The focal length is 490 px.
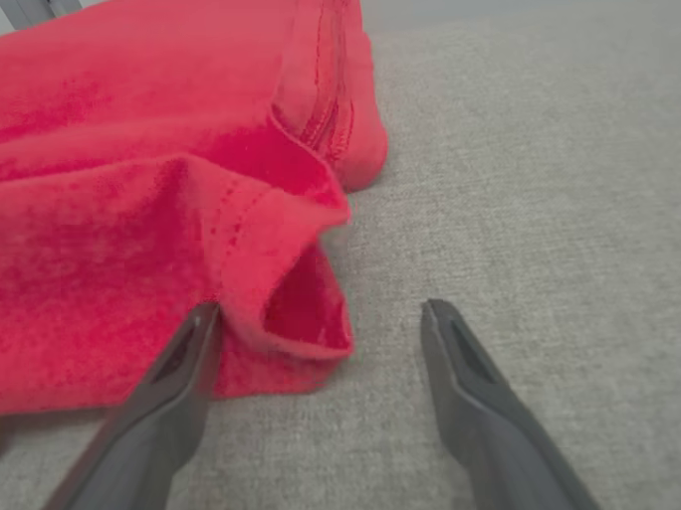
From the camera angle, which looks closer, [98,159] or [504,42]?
[98,159]

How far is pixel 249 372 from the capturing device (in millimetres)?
107

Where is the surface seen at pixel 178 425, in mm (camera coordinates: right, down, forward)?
(-26, 28, 78)

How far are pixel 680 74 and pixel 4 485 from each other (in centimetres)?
26.5

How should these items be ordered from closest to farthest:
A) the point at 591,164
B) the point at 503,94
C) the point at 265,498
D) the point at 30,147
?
the point at 265,498 → the point at 30,147 → the point at 591,164 → the point at 503,94

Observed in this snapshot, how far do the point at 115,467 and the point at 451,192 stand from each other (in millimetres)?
126

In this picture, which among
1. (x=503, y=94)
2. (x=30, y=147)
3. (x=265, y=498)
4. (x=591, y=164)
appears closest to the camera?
(x=265, y=498)

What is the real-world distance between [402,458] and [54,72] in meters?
0.144

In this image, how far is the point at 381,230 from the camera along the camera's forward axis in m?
0.150

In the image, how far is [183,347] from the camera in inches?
3.50

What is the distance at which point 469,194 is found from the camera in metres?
0.159

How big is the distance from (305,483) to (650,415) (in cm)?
7.5

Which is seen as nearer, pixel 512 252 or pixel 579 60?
pixel 512 252

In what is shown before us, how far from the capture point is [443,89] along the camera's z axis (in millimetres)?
206

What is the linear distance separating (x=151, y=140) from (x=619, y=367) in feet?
0.410

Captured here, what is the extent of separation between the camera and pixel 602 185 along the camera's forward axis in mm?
159

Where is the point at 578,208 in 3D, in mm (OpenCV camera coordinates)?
(71, -14, 152)

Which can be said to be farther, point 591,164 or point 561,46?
point 561,46

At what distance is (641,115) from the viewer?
0.184 metres

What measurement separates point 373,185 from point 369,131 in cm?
1.8

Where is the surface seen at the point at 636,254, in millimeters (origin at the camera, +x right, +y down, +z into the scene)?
(80, 0, 138)

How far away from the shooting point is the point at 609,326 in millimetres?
123

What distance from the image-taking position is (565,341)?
12.1cm
